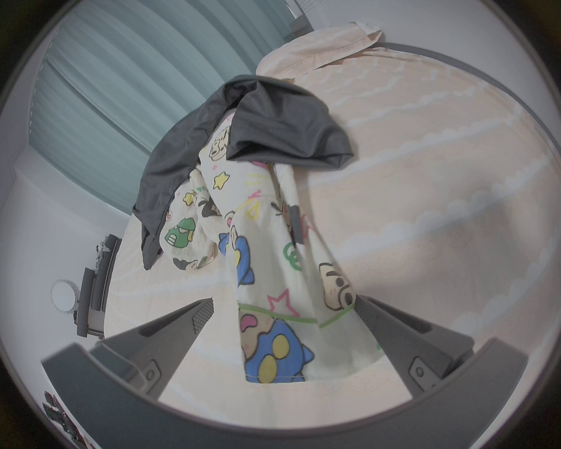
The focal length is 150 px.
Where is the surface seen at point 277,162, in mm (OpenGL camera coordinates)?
(-2, 61, -142)

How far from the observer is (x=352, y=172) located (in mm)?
132

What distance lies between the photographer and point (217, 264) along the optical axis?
165 millimetres

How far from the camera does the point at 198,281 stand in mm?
170

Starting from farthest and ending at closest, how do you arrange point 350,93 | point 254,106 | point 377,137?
point 350,93, point 254,106, point 377,137

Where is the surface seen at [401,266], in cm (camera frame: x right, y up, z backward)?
(8.1, -2.8, -8.2)

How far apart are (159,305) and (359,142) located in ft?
1.259

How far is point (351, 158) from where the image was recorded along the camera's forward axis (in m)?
0.139

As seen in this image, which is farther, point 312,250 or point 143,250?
point 143,250

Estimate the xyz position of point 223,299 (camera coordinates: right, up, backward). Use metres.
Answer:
(-0.058, -0.076, -0.140)

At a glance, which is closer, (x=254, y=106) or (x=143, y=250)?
(x=254, y=106)

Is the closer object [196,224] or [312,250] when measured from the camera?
[312,250]

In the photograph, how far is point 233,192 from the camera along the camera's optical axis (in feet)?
0.442

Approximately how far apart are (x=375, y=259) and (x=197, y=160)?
0.276m

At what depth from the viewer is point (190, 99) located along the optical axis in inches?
35.57

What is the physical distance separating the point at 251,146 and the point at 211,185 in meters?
0.061

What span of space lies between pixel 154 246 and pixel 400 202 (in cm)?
37.6

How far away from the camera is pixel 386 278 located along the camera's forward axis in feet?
0.276

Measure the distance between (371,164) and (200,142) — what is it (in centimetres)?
25.5

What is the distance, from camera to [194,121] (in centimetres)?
25.2

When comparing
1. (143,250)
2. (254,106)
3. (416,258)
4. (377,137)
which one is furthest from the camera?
(143,250)

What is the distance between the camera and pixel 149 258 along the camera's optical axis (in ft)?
0.866

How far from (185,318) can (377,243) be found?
0.128m
